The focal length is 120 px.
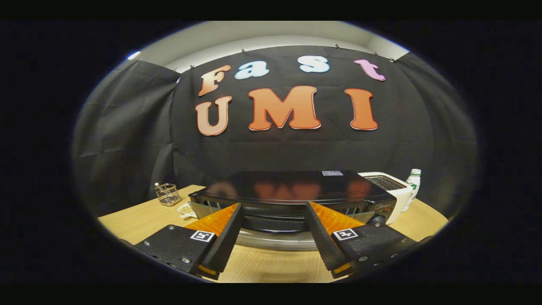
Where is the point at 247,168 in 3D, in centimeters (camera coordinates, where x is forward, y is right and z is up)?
(76.0, -15.0, -10.3)

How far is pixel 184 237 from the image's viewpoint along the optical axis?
0.154ft

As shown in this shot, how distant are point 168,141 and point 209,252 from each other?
1.00 m

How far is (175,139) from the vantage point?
702mm

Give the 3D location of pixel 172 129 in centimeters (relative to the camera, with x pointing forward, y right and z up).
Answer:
(67.9, -77.6, 22.0)

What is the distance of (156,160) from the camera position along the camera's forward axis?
1.804 feet

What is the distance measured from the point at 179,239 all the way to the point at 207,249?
0.94 inches

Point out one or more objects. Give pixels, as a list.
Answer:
- pale wooden counter [138,220]

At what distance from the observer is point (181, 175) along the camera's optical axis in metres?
0.74

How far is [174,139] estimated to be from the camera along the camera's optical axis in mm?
696

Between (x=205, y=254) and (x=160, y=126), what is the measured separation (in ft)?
3.29

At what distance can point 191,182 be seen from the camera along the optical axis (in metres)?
0.80

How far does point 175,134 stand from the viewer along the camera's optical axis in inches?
27.31

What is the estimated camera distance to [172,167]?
68.9cm
